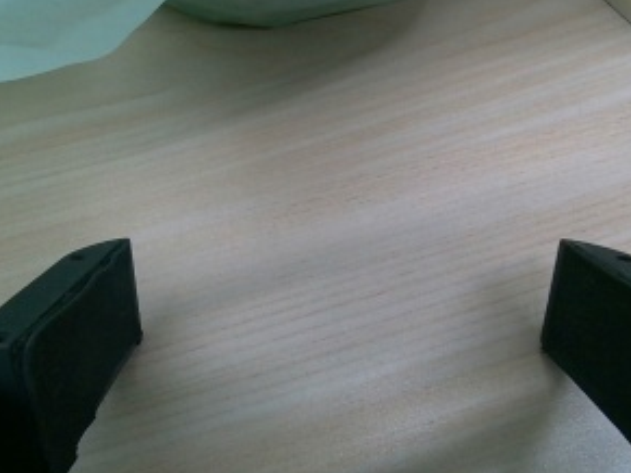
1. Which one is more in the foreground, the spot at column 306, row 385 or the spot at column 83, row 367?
the spot at column 83, row 367
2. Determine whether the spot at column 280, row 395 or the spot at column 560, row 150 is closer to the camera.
the spot at column 280, row 395
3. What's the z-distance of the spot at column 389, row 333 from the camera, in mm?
about 103 mm
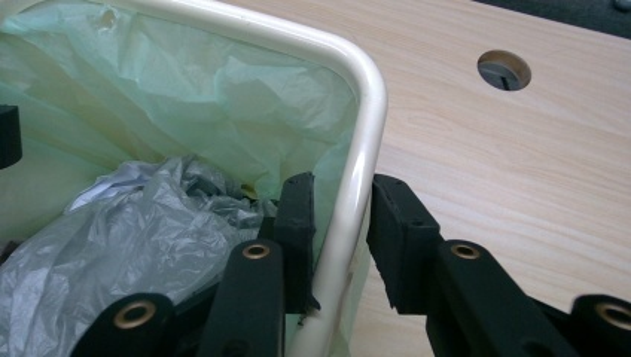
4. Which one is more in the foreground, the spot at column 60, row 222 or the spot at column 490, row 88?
the spot at column 60, row 222
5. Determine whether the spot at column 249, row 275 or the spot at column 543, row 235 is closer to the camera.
the spot at column 249, row 275
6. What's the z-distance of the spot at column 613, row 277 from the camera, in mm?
about 228 mm
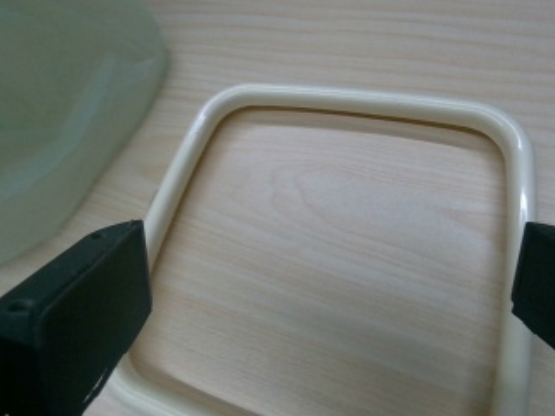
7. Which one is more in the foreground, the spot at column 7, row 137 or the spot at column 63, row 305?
the spot at column 63, row 305
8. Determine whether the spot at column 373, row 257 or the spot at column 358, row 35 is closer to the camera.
the spot at column 373, row 257
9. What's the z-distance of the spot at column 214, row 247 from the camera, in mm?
about 179 mm
